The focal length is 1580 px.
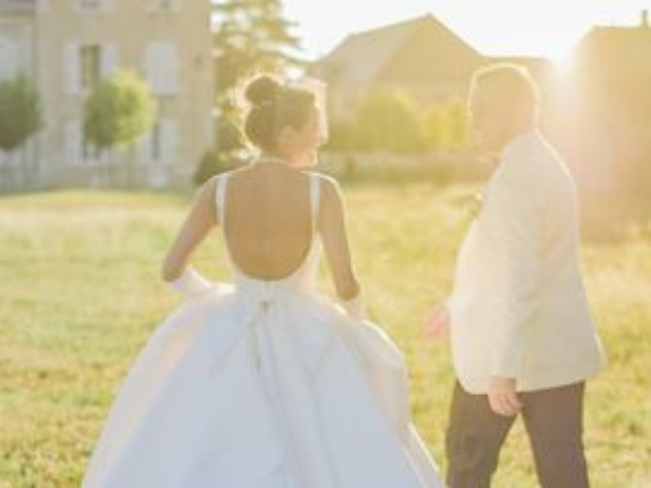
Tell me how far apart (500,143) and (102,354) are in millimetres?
8772

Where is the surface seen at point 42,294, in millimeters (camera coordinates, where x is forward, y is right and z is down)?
(19259, -3444, 617)

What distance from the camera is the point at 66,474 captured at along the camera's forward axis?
30.4 ft

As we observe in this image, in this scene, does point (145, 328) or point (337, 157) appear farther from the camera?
point (337, 157)

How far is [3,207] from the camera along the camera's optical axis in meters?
40.2

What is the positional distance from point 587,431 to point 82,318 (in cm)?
733

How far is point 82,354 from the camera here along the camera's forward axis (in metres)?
14.4

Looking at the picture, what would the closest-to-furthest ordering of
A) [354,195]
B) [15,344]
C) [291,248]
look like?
[291,248] < [15,344] < [354,195]

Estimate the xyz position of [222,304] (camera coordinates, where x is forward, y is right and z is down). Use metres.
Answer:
(5.30, -0.35, 0.20)

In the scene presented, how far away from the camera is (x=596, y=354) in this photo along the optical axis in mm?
6203

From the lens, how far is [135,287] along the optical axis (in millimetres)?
19993

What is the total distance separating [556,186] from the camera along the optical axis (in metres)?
6.03

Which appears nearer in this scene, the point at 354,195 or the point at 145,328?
the point at 145,328

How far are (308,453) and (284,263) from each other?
26.5 inches

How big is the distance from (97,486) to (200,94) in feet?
190

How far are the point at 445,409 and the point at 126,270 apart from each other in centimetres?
1111

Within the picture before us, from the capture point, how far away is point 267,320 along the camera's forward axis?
17.0 feet

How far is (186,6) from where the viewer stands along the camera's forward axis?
204ft

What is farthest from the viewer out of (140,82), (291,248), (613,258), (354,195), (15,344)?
(140,82)

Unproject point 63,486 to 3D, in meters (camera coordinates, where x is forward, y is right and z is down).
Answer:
(8.95, -1.49, 1.38)

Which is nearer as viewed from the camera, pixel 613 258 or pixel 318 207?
pixel 318 207

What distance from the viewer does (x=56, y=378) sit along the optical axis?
13.0m

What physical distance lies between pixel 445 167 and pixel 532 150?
59.6 m
